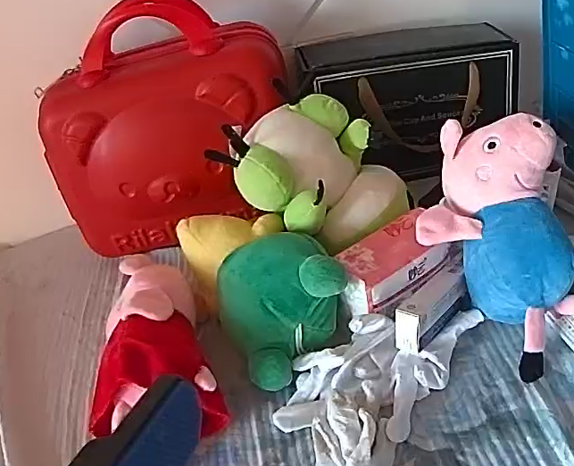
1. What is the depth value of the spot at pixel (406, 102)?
about 0.592 m
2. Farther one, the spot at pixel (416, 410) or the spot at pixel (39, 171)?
the spot at pixel (39, 171)
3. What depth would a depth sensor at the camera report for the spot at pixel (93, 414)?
about 0.390 m
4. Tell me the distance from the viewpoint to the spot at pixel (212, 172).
about 0.548 m
